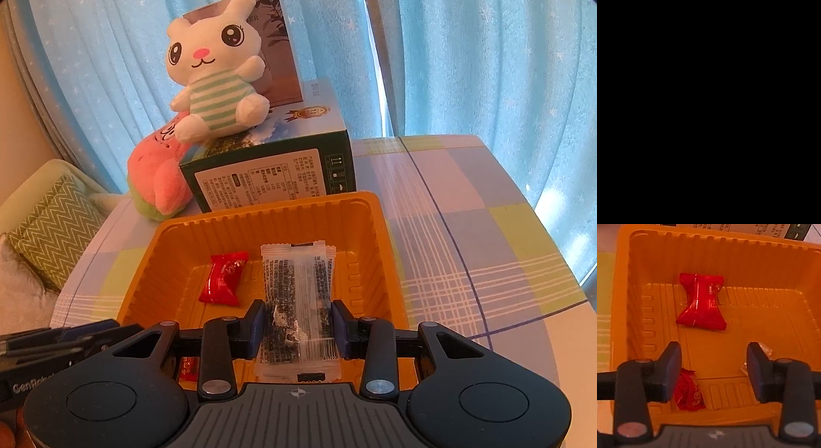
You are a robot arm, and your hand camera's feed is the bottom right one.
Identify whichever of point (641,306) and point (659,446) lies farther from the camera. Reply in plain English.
Point (641,306), I'd say.
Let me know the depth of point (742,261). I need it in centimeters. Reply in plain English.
Estimated at 32.4 centimetres.
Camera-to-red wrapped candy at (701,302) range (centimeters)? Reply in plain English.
28.5 centimetres or so.
